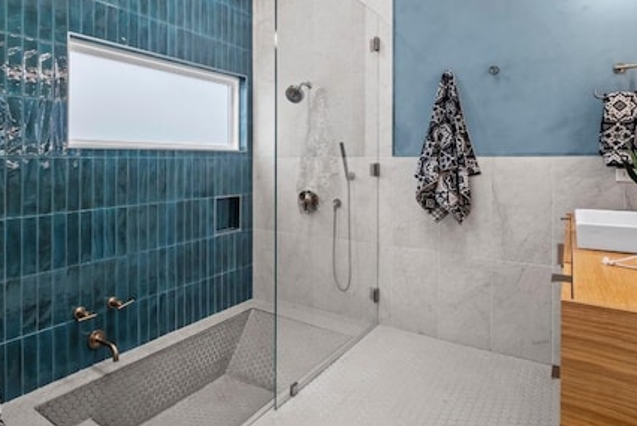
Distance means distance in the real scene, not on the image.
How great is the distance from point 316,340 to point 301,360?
0.19 metres

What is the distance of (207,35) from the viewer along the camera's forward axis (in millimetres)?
2702

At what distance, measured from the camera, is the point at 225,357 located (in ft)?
8.55

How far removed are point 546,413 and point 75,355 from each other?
211 centimetres

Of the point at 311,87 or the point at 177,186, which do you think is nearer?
the point at 311,87

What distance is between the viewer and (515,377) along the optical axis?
7.44ft

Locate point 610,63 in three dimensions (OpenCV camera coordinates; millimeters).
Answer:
(1343, -704, 2119)

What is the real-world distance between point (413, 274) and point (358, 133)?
2.93 ft

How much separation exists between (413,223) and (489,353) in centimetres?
78

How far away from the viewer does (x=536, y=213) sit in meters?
2.33

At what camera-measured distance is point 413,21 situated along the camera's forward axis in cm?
256

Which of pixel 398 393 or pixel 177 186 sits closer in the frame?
pixel 398 393

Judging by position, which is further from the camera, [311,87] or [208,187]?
[208,187]

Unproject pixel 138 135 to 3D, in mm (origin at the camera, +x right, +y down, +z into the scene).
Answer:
(-1060, -456, 2407)

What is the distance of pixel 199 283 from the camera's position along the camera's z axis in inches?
109

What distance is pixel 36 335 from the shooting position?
6.16ft

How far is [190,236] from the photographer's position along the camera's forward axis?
2.69 m

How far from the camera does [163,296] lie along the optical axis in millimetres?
2517

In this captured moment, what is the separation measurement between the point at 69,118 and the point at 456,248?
2157 mm

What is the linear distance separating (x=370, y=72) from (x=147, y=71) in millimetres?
1350

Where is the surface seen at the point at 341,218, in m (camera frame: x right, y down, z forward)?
(0.12, 0.03, 2.49)
